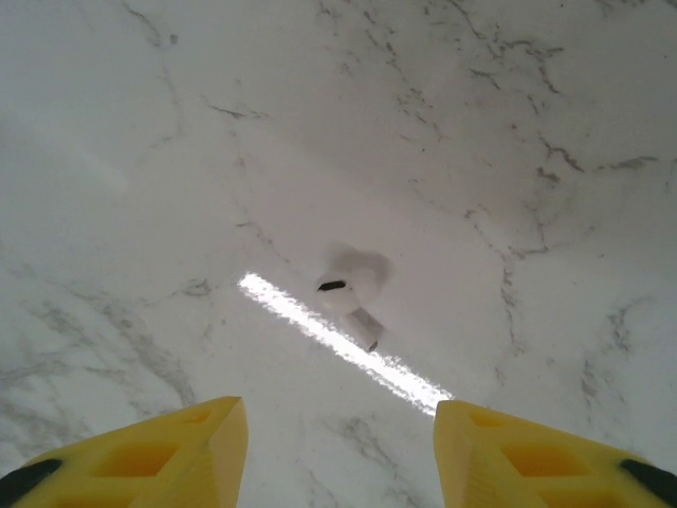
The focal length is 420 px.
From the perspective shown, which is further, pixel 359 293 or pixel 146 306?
pixel 146 306

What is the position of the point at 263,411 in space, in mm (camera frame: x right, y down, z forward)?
(-32, 66, 179)

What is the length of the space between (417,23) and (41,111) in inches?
5.84

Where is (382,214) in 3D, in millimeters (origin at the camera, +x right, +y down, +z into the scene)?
(15, -14, 139)

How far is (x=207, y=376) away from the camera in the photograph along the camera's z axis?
0.597ft

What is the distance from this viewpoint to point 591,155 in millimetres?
117

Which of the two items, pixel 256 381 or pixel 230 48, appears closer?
pixel 230 48

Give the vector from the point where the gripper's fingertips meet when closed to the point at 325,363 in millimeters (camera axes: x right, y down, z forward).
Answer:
(-6, 6, 70)

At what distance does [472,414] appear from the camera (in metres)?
0.080

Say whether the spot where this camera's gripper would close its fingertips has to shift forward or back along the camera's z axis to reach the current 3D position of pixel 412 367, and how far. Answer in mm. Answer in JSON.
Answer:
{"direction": "forward", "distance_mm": 60}

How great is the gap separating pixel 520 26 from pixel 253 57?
0.081 metres

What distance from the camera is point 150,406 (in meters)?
0.198

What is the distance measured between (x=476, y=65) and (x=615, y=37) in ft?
0.113

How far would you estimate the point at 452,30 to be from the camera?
118 millimetres

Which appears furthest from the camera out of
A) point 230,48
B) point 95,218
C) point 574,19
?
point 95,218

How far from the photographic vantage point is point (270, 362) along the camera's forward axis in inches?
6.71

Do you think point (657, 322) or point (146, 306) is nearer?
point (657, 322)

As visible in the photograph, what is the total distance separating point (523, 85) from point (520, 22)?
0.016 m

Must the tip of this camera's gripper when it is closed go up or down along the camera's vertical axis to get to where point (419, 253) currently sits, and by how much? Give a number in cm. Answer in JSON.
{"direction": "up", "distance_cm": 3.7}

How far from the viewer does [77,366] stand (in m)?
0.204

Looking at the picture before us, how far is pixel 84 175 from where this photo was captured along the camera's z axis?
16.8cm

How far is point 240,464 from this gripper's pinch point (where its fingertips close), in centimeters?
2.4

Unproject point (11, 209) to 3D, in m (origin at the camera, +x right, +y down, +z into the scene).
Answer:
(-0.147, -0.022, 0.185)

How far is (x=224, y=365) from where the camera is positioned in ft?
0.583

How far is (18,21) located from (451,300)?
18.9 cm

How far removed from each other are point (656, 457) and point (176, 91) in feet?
0.673

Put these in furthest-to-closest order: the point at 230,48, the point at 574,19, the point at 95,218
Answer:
the point at 95,218 > the point at 230,48 > the point at 574,19
